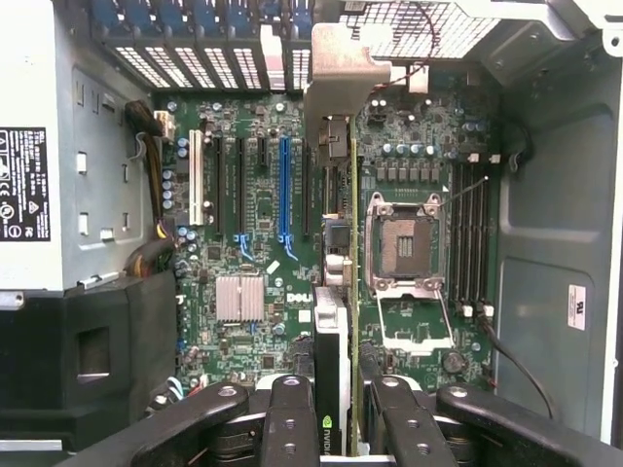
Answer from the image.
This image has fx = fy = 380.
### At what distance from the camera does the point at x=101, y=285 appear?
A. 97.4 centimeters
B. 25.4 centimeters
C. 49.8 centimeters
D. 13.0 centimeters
B. 25.4 centimeters

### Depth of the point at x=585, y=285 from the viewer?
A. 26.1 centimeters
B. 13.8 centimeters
A. 26.1 centimeters

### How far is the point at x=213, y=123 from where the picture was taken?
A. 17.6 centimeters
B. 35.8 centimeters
B. 35.8 centimeters

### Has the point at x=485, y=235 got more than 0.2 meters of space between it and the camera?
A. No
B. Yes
B. Yes

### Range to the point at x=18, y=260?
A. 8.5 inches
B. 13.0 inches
A. 8.5 inches

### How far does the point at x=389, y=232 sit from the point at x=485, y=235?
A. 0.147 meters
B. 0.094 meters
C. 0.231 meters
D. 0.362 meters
B. 0.094 meters

